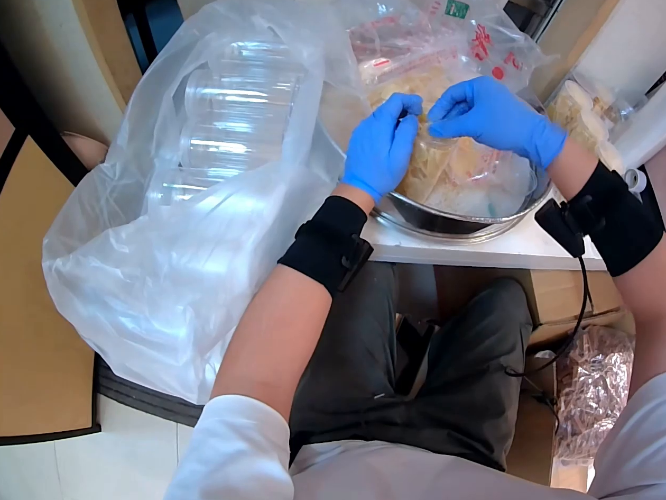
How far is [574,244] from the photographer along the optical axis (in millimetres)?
287

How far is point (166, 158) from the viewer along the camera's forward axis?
15.14 inches

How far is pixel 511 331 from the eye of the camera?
50.6 centimetres

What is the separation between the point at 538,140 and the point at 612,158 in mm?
309

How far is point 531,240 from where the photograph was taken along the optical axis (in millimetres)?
487

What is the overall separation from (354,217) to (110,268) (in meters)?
0.247

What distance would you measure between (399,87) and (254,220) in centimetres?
36.7

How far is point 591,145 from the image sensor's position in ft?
1.358

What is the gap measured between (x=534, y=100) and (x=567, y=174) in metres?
0.394

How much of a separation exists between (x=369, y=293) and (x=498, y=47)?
50.0 cm

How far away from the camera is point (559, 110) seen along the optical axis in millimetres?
476

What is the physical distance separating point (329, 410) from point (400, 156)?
36.7cm

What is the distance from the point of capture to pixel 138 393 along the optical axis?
2.668 feet

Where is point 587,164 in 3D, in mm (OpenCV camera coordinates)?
(238, -77, 228)

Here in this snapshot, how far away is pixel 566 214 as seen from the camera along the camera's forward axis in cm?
27.6

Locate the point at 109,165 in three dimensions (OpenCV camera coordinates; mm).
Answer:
(-309, -108, 355)

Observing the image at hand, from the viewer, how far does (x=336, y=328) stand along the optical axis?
490 millimetres

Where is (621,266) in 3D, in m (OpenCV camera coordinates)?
(0.285, 0.022, 0.227)
